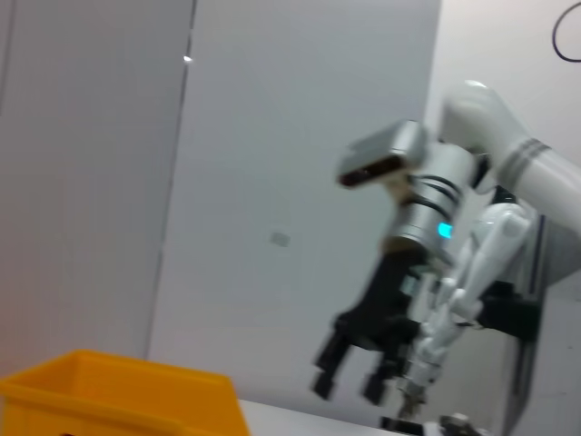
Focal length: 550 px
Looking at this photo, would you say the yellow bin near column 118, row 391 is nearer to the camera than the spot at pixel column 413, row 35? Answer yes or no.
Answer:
Yes.
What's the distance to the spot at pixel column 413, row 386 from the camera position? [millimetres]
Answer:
Approximately 2048 millimetres.
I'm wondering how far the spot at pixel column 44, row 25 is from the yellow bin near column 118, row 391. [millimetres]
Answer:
Approximately 399 millimetres.
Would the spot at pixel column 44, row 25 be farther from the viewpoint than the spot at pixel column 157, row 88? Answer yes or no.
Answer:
No.
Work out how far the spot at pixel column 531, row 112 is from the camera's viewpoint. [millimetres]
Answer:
Approximately 2245 millimetres.
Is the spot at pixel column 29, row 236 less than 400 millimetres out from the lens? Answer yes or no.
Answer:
No.
